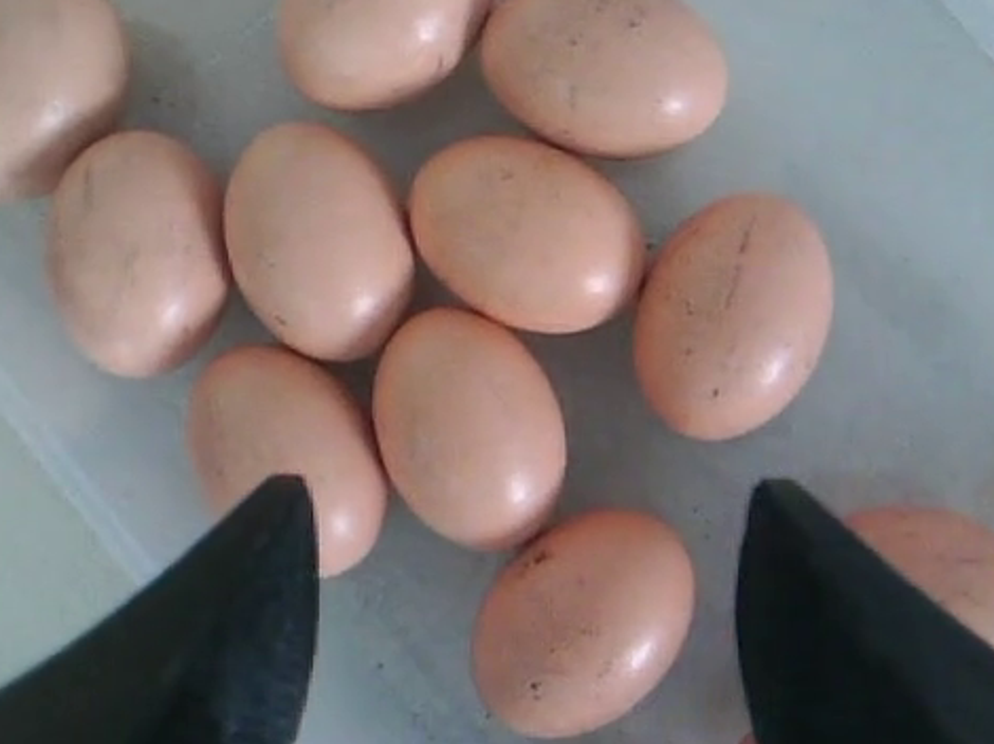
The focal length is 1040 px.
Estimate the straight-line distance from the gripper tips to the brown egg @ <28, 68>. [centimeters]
I'd put it at 20.2 cm.
